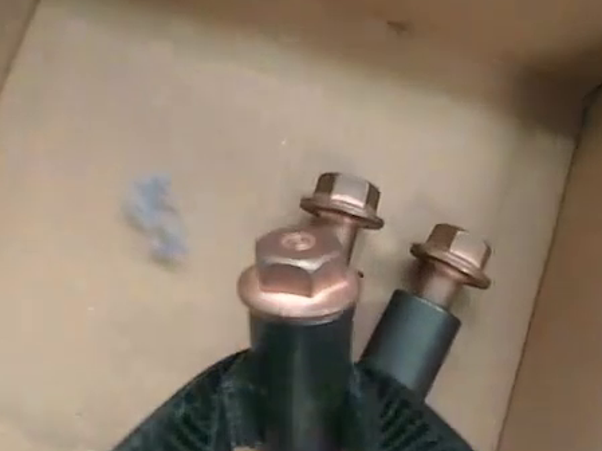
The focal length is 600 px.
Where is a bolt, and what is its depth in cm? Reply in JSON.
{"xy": [343, 202], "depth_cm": 13.8}
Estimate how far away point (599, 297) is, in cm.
12.6
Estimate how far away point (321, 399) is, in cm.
10.4
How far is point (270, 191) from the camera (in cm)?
15.7
